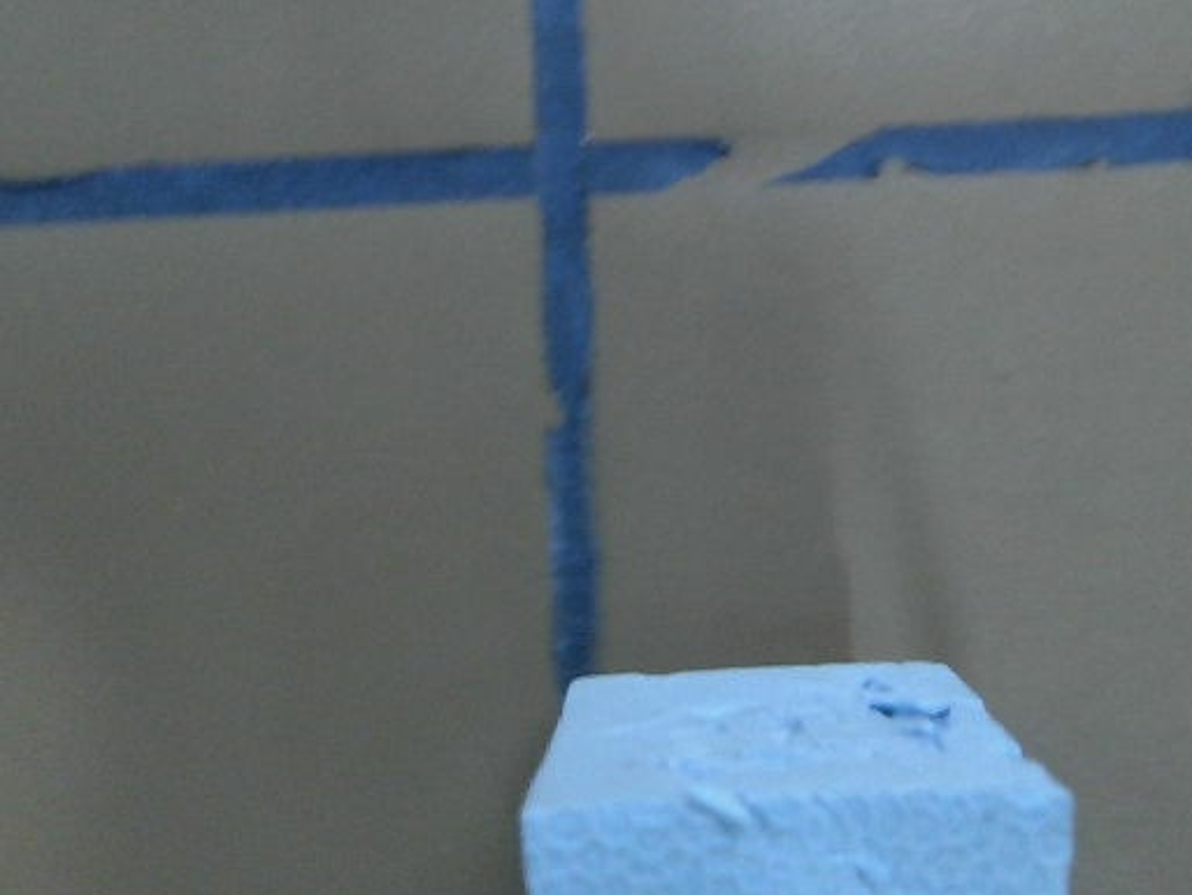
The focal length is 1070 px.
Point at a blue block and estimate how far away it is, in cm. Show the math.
Pixel: (863, 784)
Edges: (533, 784), (1058, 784)
Size in the image = 1058 - 533 = 525 px
Real size ≈ 6.2 cm
Depth = focal length · real size / size in the image = 1070 · 6.2 / 525 = 12.6 cm
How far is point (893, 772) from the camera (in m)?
0.129
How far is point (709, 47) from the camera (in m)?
0.205
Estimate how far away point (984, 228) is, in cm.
20.4
